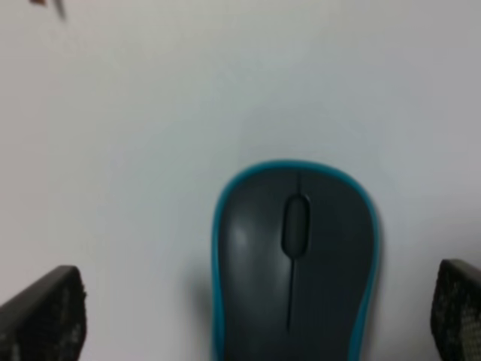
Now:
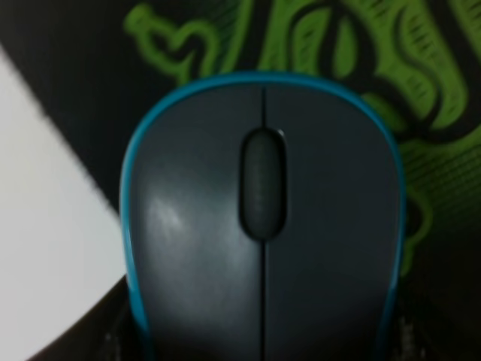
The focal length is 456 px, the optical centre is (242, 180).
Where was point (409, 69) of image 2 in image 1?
out of view
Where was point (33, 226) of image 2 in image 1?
out of view
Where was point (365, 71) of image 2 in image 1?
out of view
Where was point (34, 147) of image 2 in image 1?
out of view
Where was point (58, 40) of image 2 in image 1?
out of view
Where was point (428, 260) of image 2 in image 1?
out of view
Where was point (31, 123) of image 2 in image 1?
out of view
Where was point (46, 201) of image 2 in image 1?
out of view
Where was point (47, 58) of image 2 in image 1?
out of view
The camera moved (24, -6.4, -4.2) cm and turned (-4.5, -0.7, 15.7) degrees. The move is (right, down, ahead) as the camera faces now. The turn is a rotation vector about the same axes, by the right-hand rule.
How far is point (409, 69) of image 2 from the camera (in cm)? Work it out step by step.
In image 1: out of view, so can't triangulate
Depth by eye ≈ 16.8 cm
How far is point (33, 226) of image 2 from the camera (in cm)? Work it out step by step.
In image 1: out of view, so can't triangulate
Depth by eye ≈ 19.4 cm
